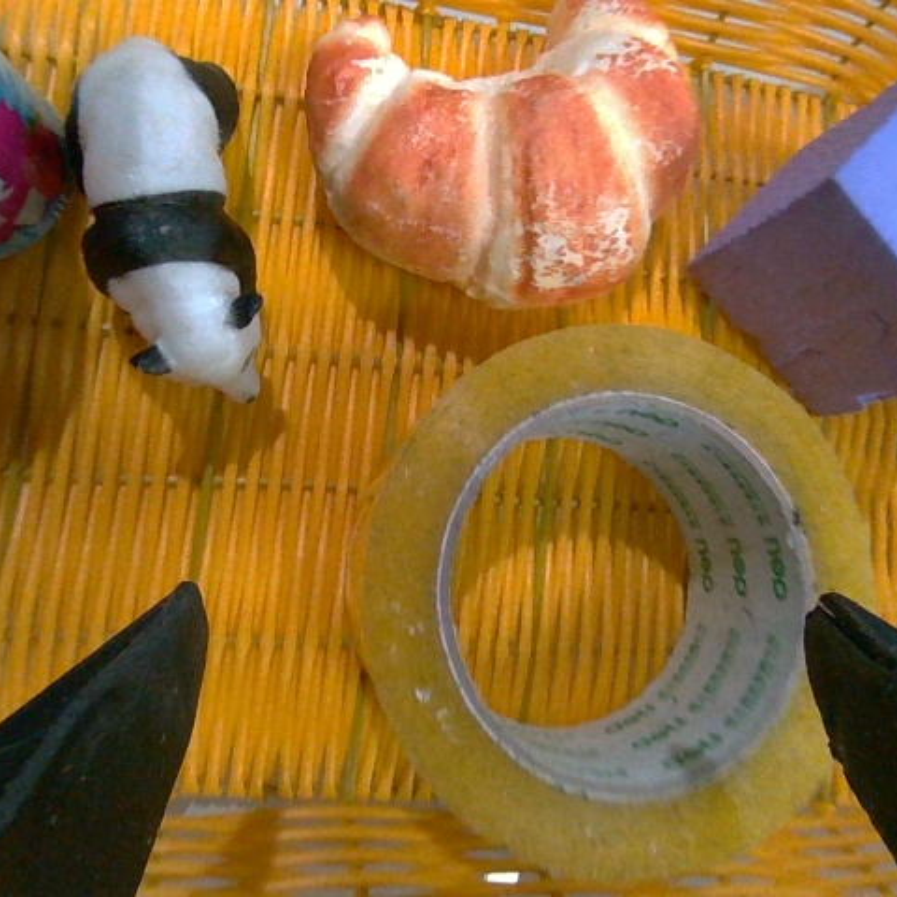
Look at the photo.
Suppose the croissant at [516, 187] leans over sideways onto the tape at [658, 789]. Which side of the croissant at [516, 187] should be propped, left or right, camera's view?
Right.

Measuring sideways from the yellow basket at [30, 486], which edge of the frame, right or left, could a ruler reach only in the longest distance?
Right.

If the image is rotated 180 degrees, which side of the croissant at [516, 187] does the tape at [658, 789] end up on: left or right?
Left.

